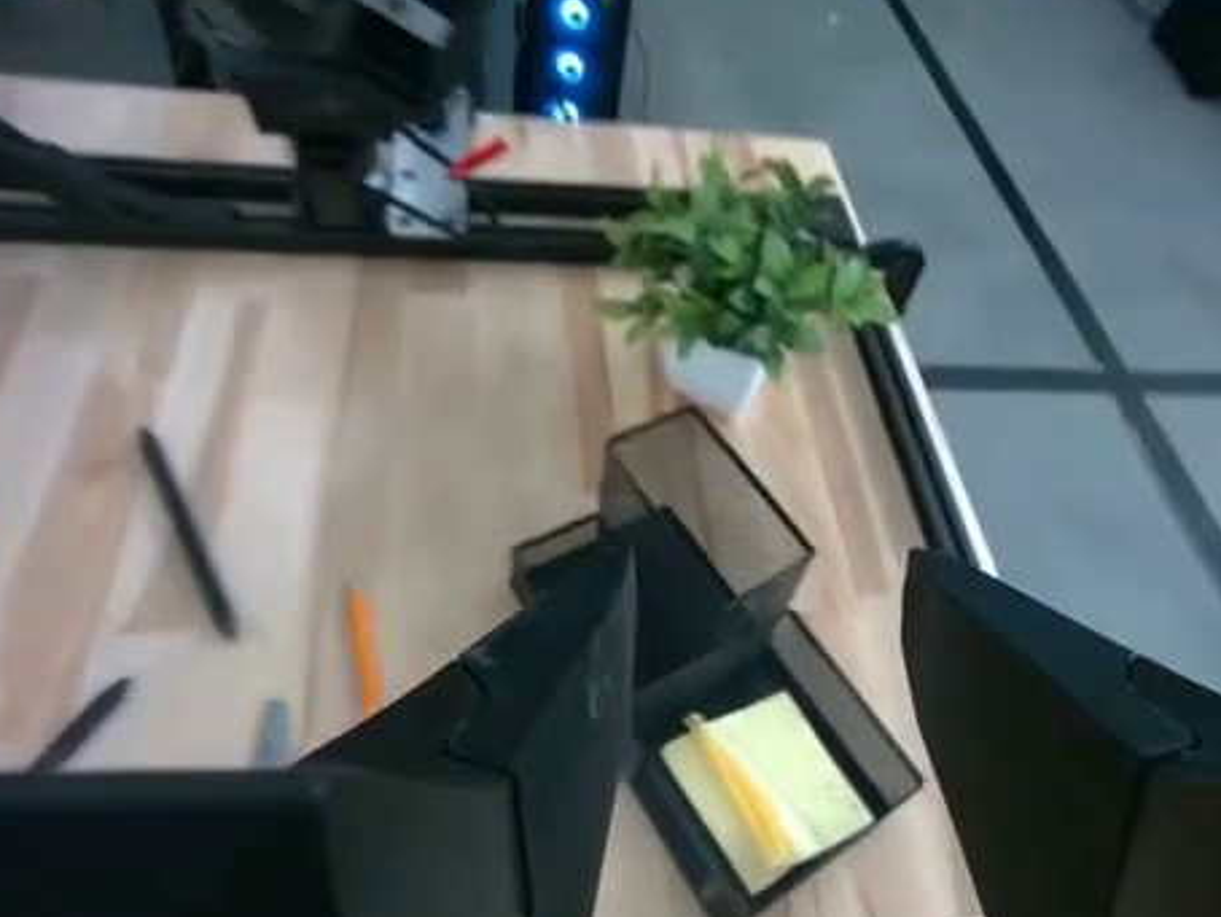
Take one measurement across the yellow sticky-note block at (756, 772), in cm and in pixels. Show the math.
Physical size: about 7.7 cm
Opposite edges: (721, 718), (813, 857)
Size in pixels = sqrt((813 - 721)^2 + (857 - 718)^2) = 167 px
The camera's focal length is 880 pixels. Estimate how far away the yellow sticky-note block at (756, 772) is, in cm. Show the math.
Distance = focal length * physical size / size in pixels = 880 * 7.7 / 167 = 40.6 cm
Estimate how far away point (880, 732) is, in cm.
40.9
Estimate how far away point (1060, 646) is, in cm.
7.9
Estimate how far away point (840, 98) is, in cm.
253.7
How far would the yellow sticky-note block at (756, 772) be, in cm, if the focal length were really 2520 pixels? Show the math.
Distance = focal length * physical size / size in pixels = 2520 * 7.7 / 167 = 116.2 cm
